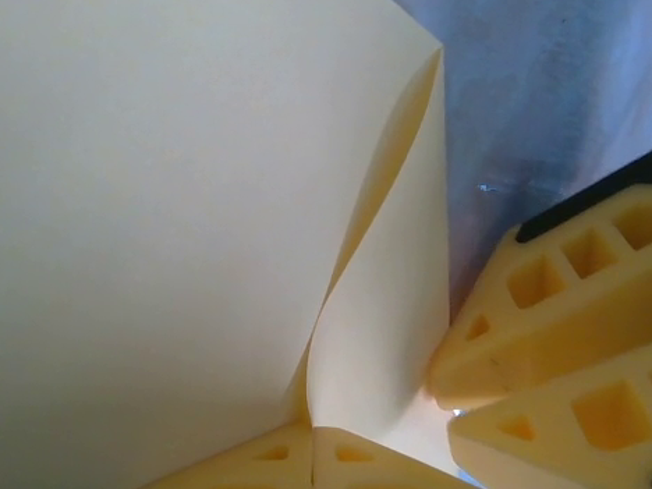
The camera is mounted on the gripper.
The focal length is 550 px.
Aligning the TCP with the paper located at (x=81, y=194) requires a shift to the left.
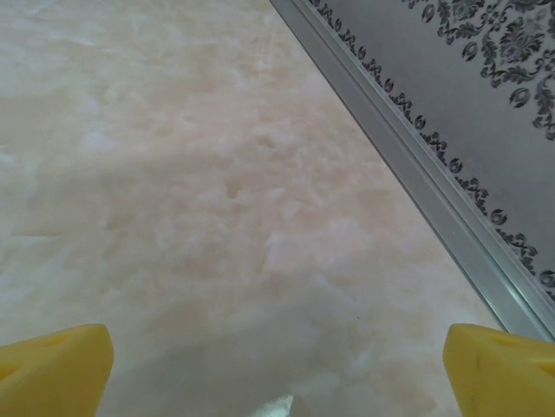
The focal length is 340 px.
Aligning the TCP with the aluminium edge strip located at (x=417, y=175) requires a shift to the right.
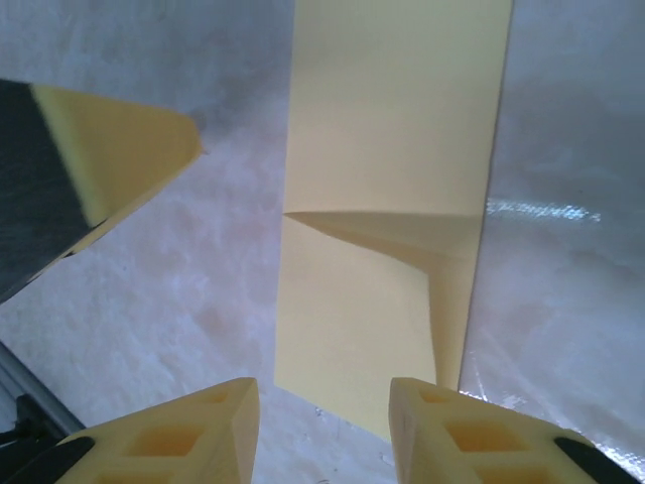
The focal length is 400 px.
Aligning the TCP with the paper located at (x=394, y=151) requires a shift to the right.
